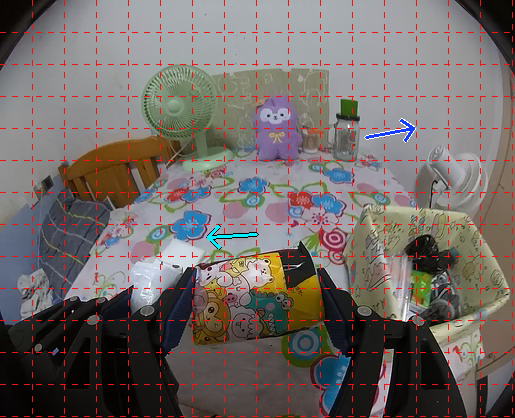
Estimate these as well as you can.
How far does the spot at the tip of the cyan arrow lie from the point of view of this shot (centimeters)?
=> around 33.0 cm
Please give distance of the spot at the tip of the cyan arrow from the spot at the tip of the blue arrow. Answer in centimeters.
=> around 80.4 cm
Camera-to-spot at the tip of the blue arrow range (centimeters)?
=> around 51.8 cm
